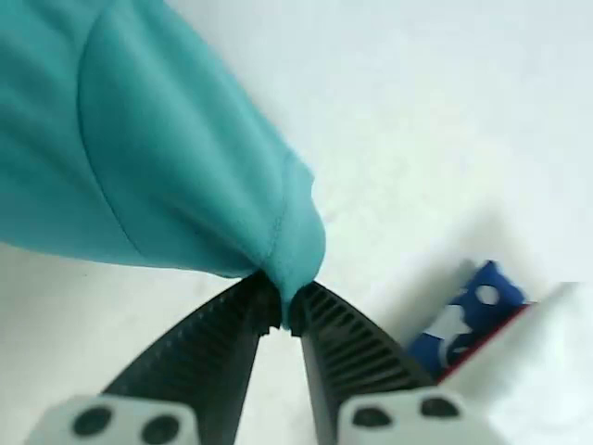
Question: Need depth of the point at (555,132) from the camera. Report lengths in millimeters.
Answer: It's about 250 mm away.

Question: From the camera, how far is the point at (347,127) (millimeters)?
Answer: Depth: 226 mm.

Question: Give me the range from the camera to the point at (311,289). Report lengths in millimeters.
Answer: I'd say 125 mm.

Question: From where this photo was taken, how far away is the point at (573,368) (millimeters)?
Answer: 198 mm, roughly.

Question: Roughly how far is the point at (496,211) from the point at (155,32) in the actual scene (millimeters)?
Answer: Somewhere around 204 mm.

Question: Depth-wise, which is further back, the point at (496,211) or the point at (155,32)?
Answer: The point at (496,211), I'd say.

